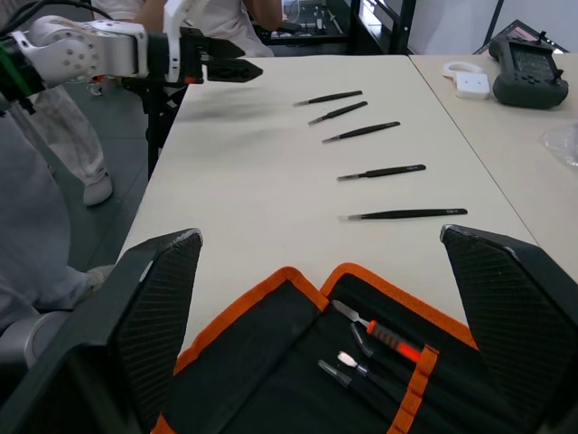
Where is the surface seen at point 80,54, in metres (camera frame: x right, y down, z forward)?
(-0.222, -0.166, 0.367)

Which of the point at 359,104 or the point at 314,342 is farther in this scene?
the point at 359,104

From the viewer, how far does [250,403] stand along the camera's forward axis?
227 mm

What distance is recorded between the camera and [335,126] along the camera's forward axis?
48.5 centimetres

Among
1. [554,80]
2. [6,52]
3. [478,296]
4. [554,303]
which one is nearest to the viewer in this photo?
[554,303]

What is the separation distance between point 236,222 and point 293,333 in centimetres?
13.7

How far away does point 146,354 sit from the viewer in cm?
6.5

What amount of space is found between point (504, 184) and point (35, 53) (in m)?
0.509

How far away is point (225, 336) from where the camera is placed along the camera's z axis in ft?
0.821

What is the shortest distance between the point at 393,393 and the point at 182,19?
438 millimetres

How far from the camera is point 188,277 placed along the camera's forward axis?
9.2cm

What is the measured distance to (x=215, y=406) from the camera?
8.75 inches

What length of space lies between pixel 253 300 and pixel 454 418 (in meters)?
0.150

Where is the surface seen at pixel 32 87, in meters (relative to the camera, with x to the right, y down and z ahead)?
(-0.268, -0.130, 0.359)

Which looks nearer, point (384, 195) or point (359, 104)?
point (384, 195)

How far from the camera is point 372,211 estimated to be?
364mm

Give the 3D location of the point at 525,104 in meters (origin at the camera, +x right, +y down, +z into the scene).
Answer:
(0.343, -0.162, 0.522)

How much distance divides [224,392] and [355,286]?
0.119m

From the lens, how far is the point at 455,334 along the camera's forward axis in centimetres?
23.5

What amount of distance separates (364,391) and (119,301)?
0.211 meters

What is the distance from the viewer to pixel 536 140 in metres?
0.462

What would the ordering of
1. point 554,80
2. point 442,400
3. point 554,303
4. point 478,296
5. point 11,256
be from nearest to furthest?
point 554,303 → point 478,296 → point 442,400 → point 554,80 → point 11,256
